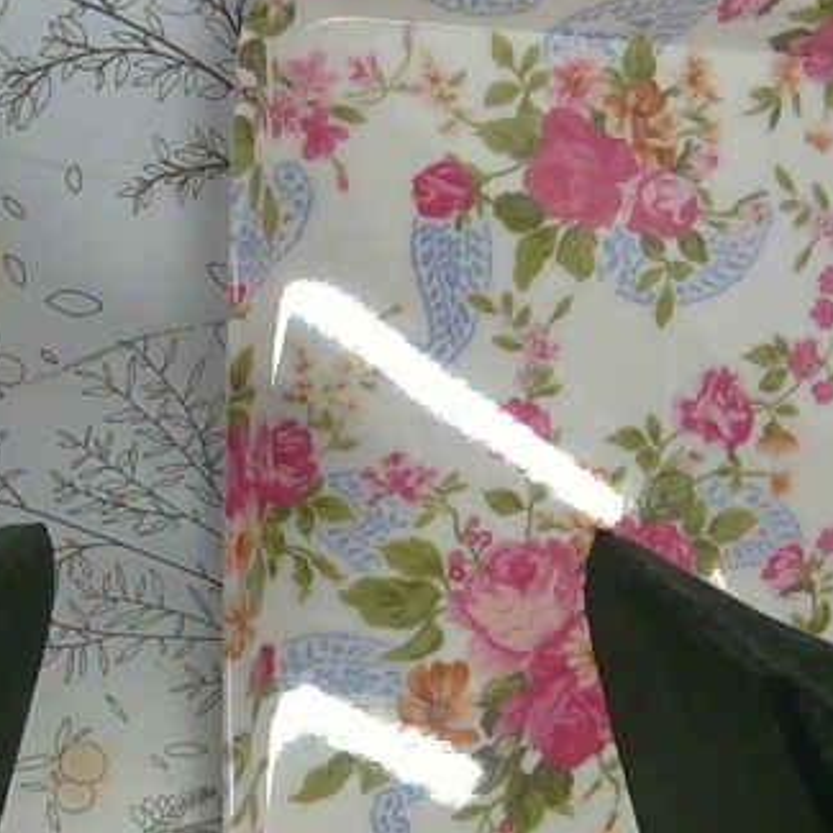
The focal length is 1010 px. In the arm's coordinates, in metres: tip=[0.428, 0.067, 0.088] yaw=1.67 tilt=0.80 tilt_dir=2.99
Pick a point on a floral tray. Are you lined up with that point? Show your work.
Floral tray: at (739, 272)
Spot straight below the gripper: (257, 496)
Offset right in the image: about 0.112 m
Offset up in the image: about 0.046 m
Image right, in the arm's axes = (cos(yaw), sin(yaw)) = (cos(1.67), sin(1.67)) = (-0.099, 0.995)
Image up, in the arm's axes = (-sin(yaw), cos(yaw)) = (-0.995, -0.099)
Move = offset right * image right + offset up * image up = 0.112 * (-0.099, 0.995) + 0.046 * (-0.995, -0.099) = (-0.057, 0.107) m
New position = tip + move = (0.428, 0.067) + (-0.057, 0.107) = (0.371, 0.174) m
Length of the move = sqrt((-0.057)^2 + 0.107^2) = 0.121 m
Lined up (within 0.02 m)? 0.121 >= 0.02, so no
